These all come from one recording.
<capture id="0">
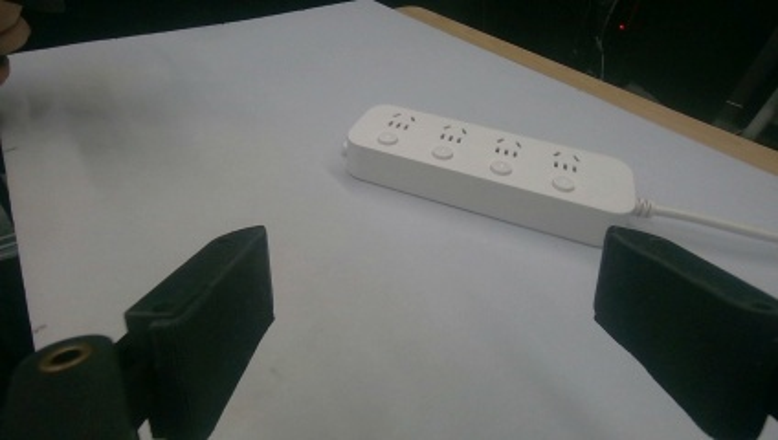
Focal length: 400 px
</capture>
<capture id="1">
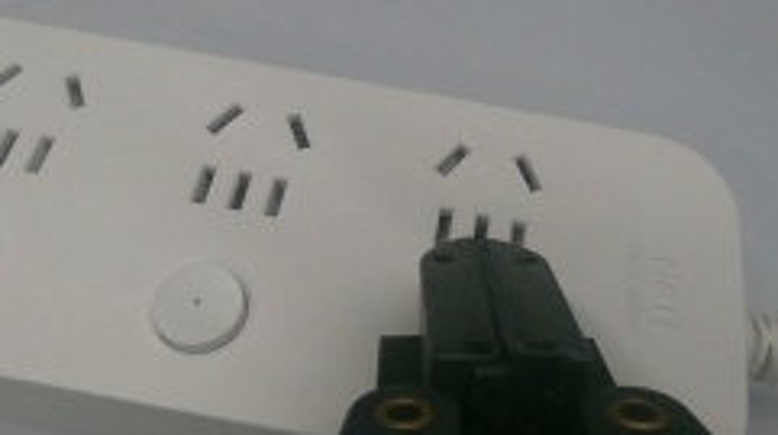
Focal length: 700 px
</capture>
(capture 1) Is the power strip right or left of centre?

left

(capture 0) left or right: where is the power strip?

right

